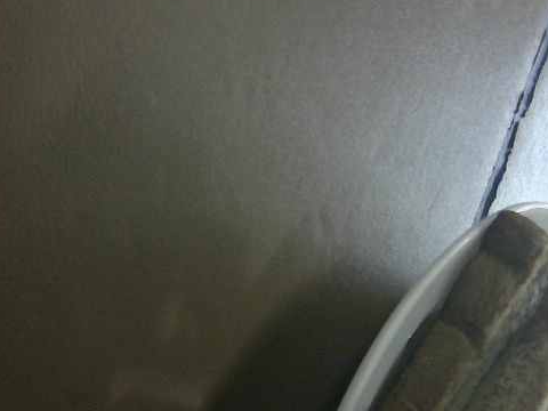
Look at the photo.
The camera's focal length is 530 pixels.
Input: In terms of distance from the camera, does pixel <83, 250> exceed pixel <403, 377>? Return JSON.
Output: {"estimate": false}
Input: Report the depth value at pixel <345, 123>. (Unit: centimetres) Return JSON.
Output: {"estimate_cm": 16.2}
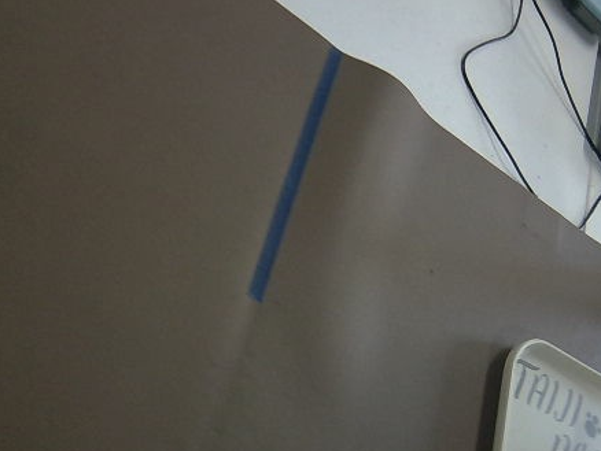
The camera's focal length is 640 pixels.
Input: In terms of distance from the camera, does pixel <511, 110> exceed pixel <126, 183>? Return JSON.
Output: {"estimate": true}
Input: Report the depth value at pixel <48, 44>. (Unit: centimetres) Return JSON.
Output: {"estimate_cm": 33.3}
